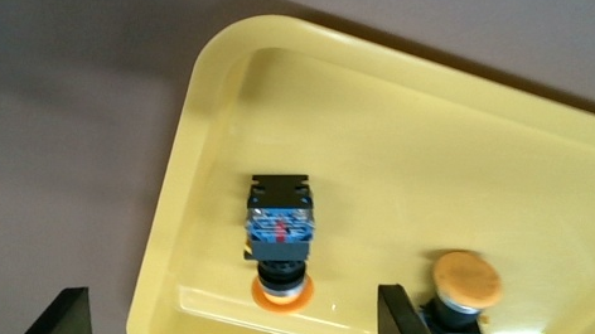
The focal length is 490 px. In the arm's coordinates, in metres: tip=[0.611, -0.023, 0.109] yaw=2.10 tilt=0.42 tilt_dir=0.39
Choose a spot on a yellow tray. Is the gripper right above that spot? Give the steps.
Yellow tray: pixel (566, 178)
Going straight down, the gripper lands at: (256, 120)
Offset right in the picture ≈ 0.174 m
Offset up in the picture ≈ -0.035 m
Picture right, in the arm's axes = (cos(yaw), sin(yaw)) = (cos(2.10), sin(2.10)) = (-0.505, 0.863)
Picture up, in the arm's axes = (-sin(yaw), cos(yaw)) = (-0.863, -0.505)
Move = offset right × picture right + offset up × picture up = 0.174 × (-0.505, 0.863) + (-0.035) × (-0.863, -0.505) = (-0.058, 0.168) m
Target = tip + move = (0.611, -0.023) + (-0.058, 0.168) = (0.553, 0.145) m
Length of the move = √((-0.058)² + 0.168²) = 0.178 m
Lined up (within 0.02 m)? 0.178 ≥ 0.02, so no
